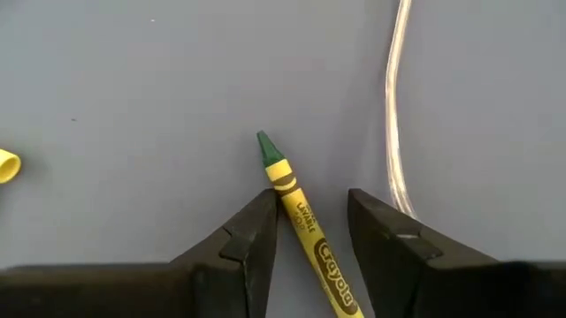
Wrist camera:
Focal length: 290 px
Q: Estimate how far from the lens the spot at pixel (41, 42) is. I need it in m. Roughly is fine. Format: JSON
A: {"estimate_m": 0.10}
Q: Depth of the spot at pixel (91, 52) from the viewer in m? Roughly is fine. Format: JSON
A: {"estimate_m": 0.10}
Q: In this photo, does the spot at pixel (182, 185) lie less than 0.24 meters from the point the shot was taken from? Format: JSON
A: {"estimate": true}
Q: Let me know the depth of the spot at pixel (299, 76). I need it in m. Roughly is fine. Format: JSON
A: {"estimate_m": 0.11}
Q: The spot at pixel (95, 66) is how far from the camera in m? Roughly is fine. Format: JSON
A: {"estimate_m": 0.10}
